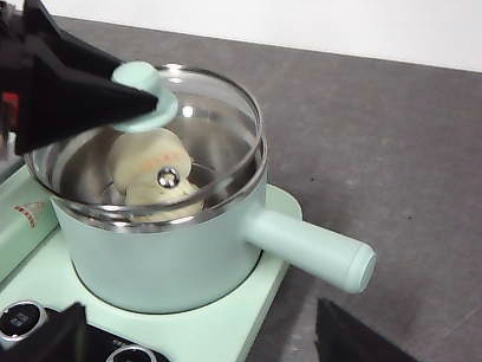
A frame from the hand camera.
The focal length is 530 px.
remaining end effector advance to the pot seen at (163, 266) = 7.7 inches
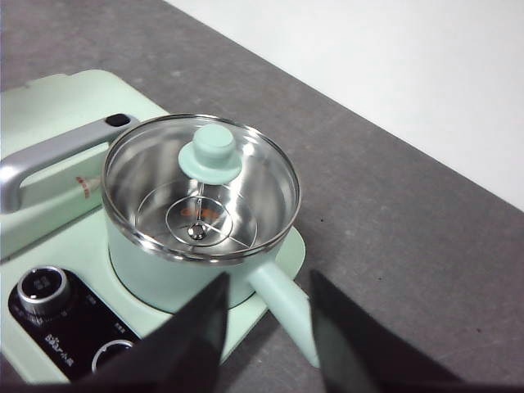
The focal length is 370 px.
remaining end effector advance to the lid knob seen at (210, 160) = 6.2 inches
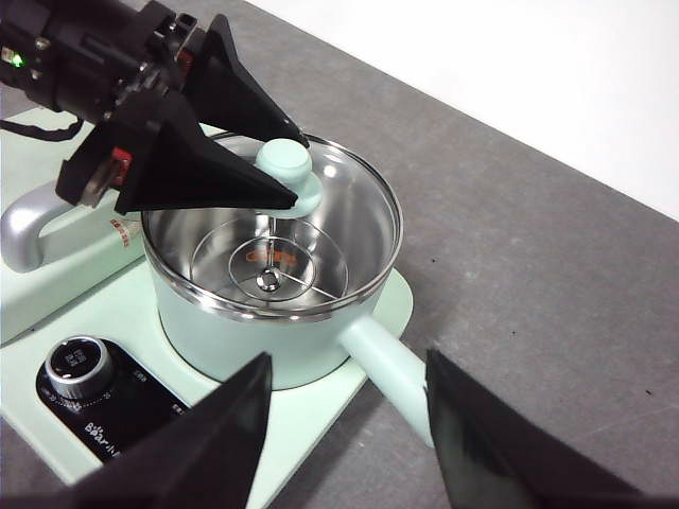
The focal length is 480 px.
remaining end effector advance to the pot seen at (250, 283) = 8.1 inches
